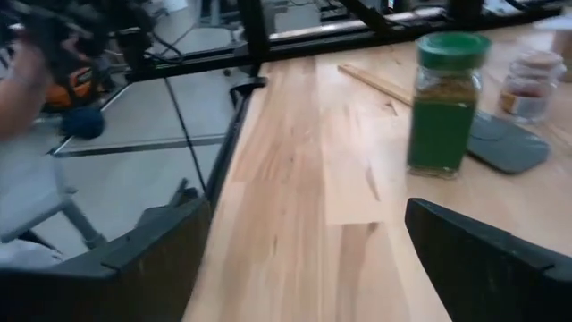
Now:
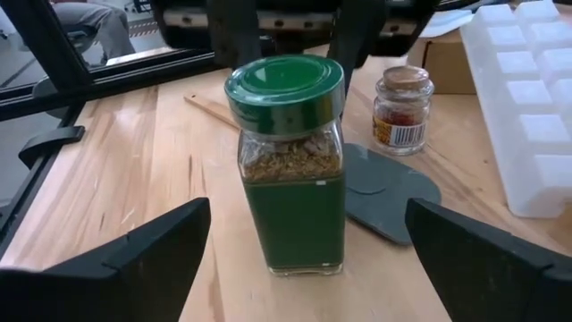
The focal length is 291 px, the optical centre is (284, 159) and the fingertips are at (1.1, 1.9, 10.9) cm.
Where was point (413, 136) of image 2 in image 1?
[535, 108]
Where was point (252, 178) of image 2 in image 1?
[420, 97]
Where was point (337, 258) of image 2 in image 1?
[456, 165]
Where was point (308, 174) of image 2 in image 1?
[455, 99]
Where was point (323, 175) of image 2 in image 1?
[464, 100]
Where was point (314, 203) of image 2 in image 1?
[453, 119]
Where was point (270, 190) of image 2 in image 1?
[429, 106]
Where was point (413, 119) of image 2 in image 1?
[538, 93]
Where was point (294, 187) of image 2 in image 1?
[444, 105]
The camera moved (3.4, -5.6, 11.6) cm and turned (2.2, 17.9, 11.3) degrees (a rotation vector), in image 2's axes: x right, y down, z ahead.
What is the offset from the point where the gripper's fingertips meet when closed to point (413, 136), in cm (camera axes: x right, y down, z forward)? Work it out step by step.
In image 1: (535, 108)
Lens distortion: small
Corrected for the turn = (535, 108) rotated by (-2.2, -17.9, -11.3) degrees = (396, 96)
Shift in y = 96 − 136 = -40 px
Pixels from centre = 96 − 159 = -63 px
Depth = (focal length × move down − pixels from centre × move ahead) ÷ shift = (291 × (-5.6) − (-63) × 11.6) ÷ (-40) = (-1629.6 − (-730.8)) ÷ (-40) = -898.8 ÷ (-40) = 22.5 cm
Right of the camera = (x − centre x) × depth ÷ focal length = (413 − 284) × 22.5 ÷ 291 = 10.0 cm
Down from the camera = (y − centre y) × depth ÷ focal length = (136 − 159) × 22.5 ÷ 291 = -1.8 cm
From the fingertips = (right, down, depth) − fingertips = (10.0, -1.8, 22.5) − (1.1, 1.9, 10.9) = (8.9, -3.7, 11.6) cm
Between the fingers? no
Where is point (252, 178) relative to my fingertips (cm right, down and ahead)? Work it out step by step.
In image 1: (420, 97)
Lens distortion: small
Corrected for the turn = (420, 97) rotated by (-2.2, -17.9, -11.3) degrees = (308, 98)
Shift in y = 98 − 178 = -80 px
Pixels from centre = 98 − 159 = -61 px
Depth = (focal length × move down − pixels from centre × move ahead) ÷ shift = (291 × (-5.6) − (-61) × 11.6) ÷ (-80) = (-1629.6 − (-707.6)) ÷ (-80) = -922 ÷ (-80) = 11.5 cm
Right of the camera = (x − centre x) × depth ÷ focal length = (252 − 284) × 11.5 ÷ 291 = -1.3 cm
Down from the camera = (y − centre y) × depth ÷ focal length = (178 − 159) × 11.5 ÷ 291 = 0.8 cm
From the fingertips = (right, down, depth) − fingertips = (-1.3, 0.8, 11.5) − (1.1, 1.9, 10.9) = (-2.4, -1.1, 0.6) cm
Between the fingers? maybe
